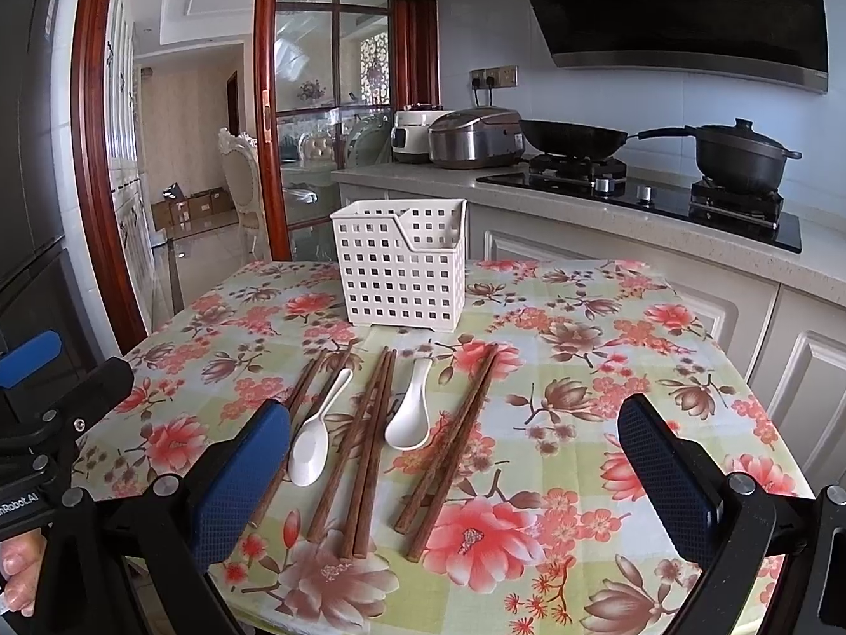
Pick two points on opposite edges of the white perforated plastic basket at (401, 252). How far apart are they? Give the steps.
True size ≈ 16.4 cm
Edge pixels: (399, 199), (399, 325)
Apparent size = 325 - 199 = 126 px
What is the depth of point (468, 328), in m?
0.491
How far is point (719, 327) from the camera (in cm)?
58.5
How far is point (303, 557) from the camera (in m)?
0.207
